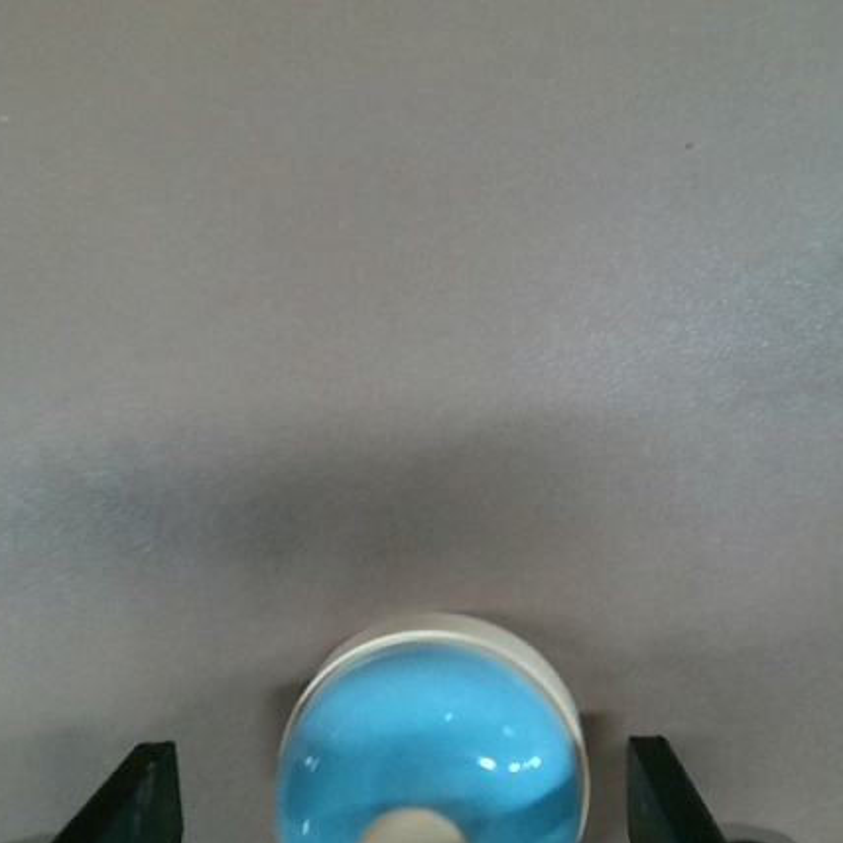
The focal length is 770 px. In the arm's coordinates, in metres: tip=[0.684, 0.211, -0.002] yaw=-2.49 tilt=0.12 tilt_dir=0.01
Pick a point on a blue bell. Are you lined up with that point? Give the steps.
Blue bell: at (434, 796)
Spot straight below the gripper: (403, 753)
Error right in the image ≈ 0.010 m
Error up in the image ≈ 0.009 m (as if seen from straight overhead; perspective puts the point's pixel below the landing spot)
Image right, in the arm's axes = (cos(yaw), sin(yaw)) = (cos(-2.49), sin(-2.49)) = (-0.795, -0.606)
Image up, in the arm's axes = (-sin(yaw), cos(yaw)) = (0.606, -0.795)
Move = error right · image right + error up · image up = 0.010 · (-0.795, -0.606) + 0.009 · (0.606, -0.795) = (-0.002, -0.013) m
Target = tip + move = (0.684, 0.211) + (-0.002, -0.013) = (0.682, 0.198) m
Length of the move = √((-0.002)² + (-0.013)²) = 0.013 m
Lined up (within 0.02 m)? 0.013 < 0.02, so yes
